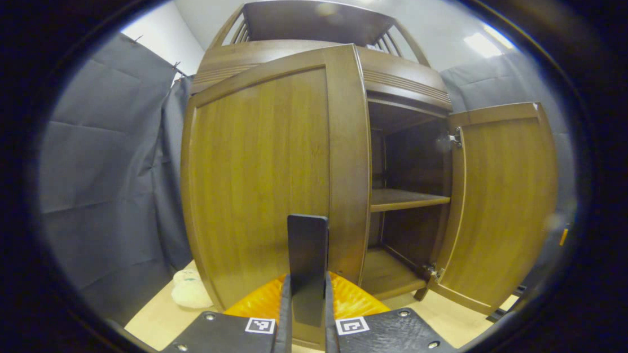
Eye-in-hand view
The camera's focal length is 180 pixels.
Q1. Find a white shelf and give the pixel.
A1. No white shelf in view, so I can't say.

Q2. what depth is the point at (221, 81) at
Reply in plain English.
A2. It's 6.3in away.

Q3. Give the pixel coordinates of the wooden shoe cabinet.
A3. (392, 74)

